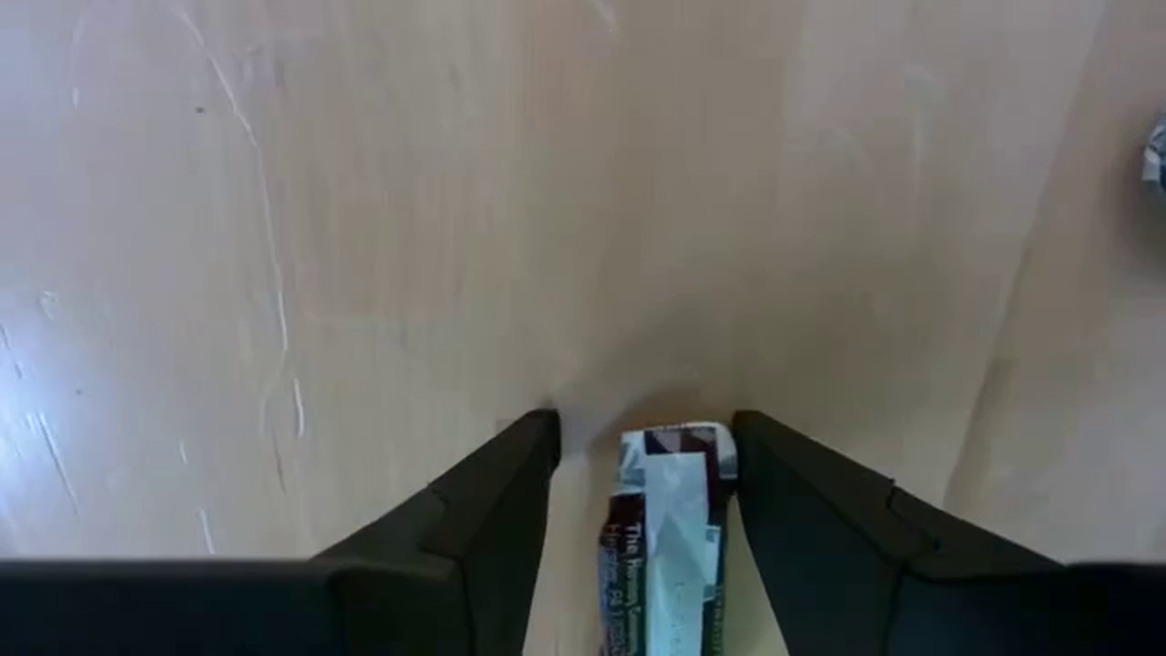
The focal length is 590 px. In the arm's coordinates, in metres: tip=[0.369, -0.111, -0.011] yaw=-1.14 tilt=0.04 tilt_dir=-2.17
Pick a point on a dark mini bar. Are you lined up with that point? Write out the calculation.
Dark mini bar: pixel (669, 531)
Spot straight below the gripper: (642, 436)
Offset right in the picture: about 0.002 m
Offset up in the picture: about -0.004 m
Picture right, in the arm's axes = (cos(yaw), sin(yaw)) = (cos(-1.14), sin(-1.14)) = (0.418, -0.909)
Picture up, in the arm's axes = (-sin(yaw), cos(yaw)) = (0.909, 0.418)
Move = offset right * picture right + offset up * picture up = 0.002 * (0.418, -0.909) + (-0.004) * (0.909, 0.418) = (-0.003, -0.003) m
New position = tip + move = (0.369, -0.111) + (-0.003, -0.003) = (0.366, -0.114) m
Length of the move = sqrt((-0.003)^2 + (-0.003)^2) = 0.004 m
Lined up (within 0.02 m)? 0.004 < 0.02, so yes
